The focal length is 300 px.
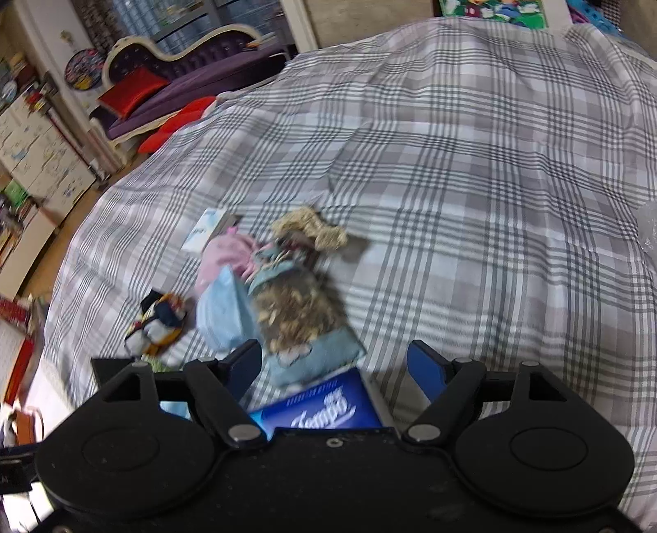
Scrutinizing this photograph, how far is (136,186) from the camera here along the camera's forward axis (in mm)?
560

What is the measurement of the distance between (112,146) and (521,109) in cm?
241.2

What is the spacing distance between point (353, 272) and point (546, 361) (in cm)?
19.8

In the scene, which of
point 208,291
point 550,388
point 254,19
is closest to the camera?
point 550,388

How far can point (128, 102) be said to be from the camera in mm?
1398

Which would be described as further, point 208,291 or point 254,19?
point 254,19

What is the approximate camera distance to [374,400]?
0.579 feet

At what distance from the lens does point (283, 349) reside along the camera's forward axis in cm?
23.6

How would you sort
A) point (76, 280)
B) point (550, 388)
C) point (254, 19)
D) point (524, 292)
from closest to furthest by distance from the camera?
1. point (550, 388)
2. point (524, 292)
3. point (76, 280)
4. point (254, 19)

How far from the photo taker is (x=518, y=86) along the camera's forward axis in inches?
13.42

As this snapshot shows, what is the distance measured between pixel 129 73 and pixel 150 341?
2.336 metres

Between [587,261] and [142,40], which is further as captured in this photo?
[142,40]

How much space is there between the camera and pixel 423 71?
0.421 meters

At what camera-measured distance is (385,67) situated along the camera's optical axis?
468 mm

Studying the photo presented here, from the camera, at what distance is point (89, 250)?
0.494 m

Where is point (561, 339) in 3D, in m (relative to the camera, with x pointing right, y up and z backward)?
(0.193, -0.060, -0.207)

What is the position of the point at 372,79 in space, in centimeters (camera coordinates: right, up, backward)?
(6.0, 32.2, -44.5)

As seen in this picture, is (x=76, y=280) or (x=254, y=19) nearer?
(x=76, y=280)

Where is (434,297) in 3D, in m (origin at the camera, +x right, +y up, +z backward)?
(0.086, -0.024, -0.259)

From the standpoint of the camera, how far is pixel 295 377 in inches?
9.16

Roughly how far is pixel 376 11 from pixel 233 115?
44.5cm

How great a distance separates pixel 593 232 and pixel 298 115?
49.2 centimetres

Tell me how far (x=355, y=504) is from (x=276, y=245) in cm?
25.3
